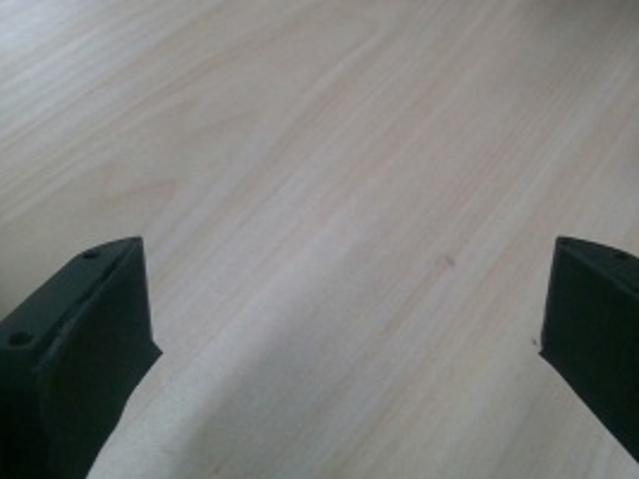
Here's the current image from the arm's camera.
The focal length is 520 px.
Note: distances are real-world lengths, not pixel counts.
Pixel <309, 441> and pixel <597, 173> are 14.3 centimetres apart.
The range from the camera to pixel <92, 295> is 7.6 centimetres.
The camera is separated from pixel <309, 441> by 14.2 centimetres.
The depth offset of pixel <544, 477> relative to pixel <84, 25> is -6.2 centimetres.
